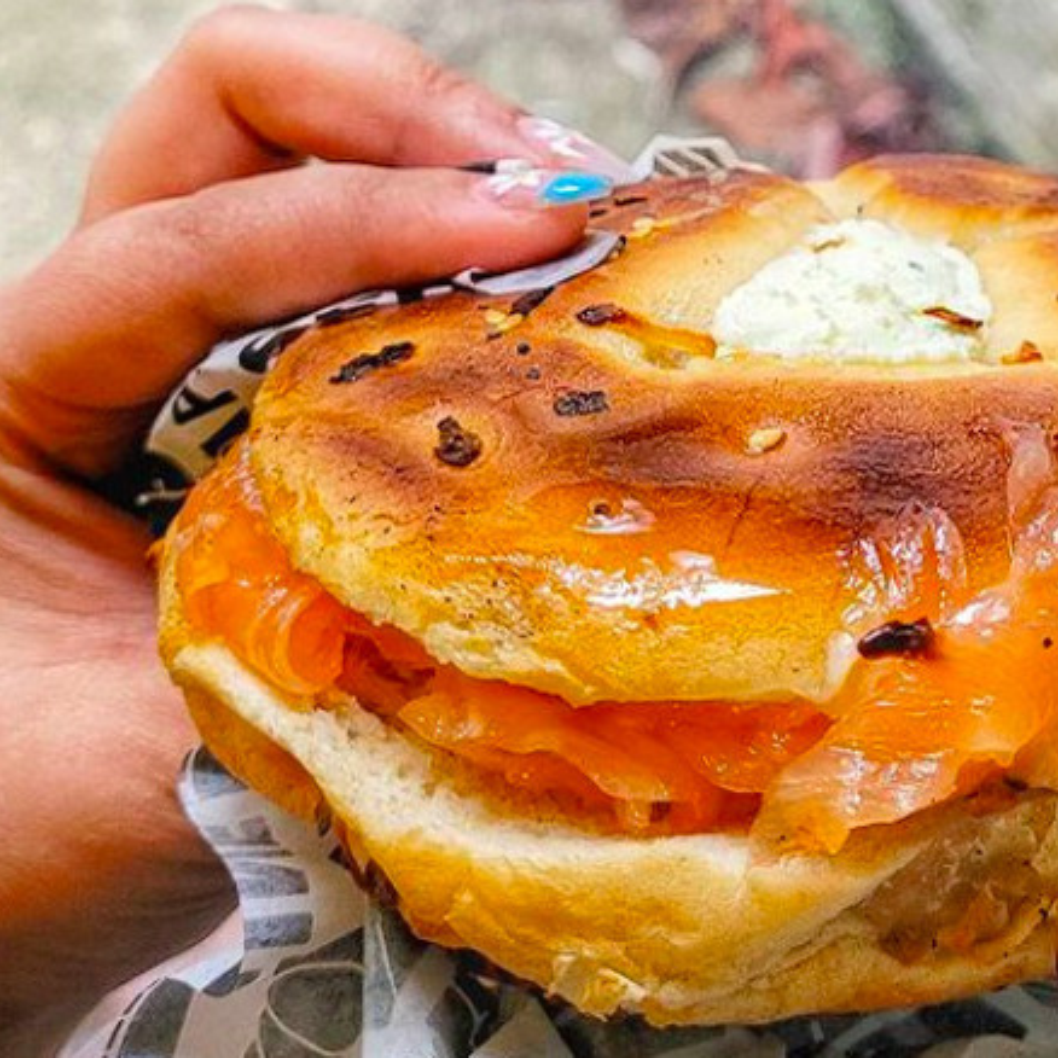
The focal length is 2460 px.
Q: Compute the depth of the bagel at (807, 590) in camera coordinates.
A: about 20.6 centimetres
Q: How far is the cream cheese at (858, 300) from where the picture was taken?
A: about 24.3 centimetres
Q: Checking: how far is the smoked salmon at (733, 757) from the cream cheese at (858, 300)?
A: about 5.4 centimetres
Q: What distance is the bagel bottom half from the camera at?
A: about 20.6 centimetres
Q: Please report the distance between the lens and the smoked salmon.
A: about 21.1 centimetres
Q: In this image, is pixel (131, 527) over 20 centimetres away from the camera? Write 1 for yes and 0 for no.
A: 1
Q: Please report the distance between the lens and pixel (885, 706).
A: about 20.4 centimetres
Q: Next: pixel (105, 532) or pixel (349, 237), which is closer to the camera?
A: pixel (349, 237)
